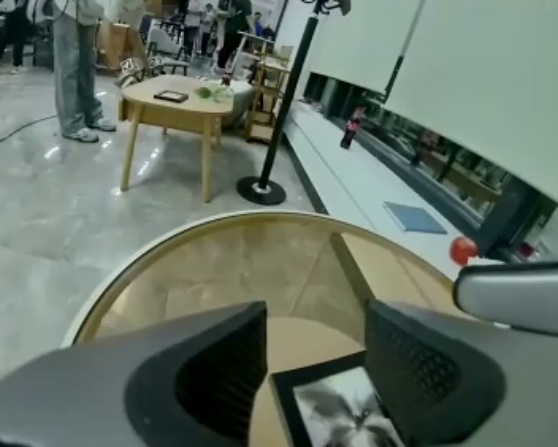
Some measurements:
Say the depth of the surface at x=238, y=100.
~77.2 in
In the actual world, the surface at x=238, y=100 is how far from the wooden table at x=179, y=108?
~50.5 in
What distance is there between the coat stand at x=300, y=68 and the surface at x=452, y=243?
~39.4 in
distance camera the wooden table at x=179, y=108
~33.4 in
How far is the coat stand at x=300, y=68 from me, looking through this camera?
~39.4 in
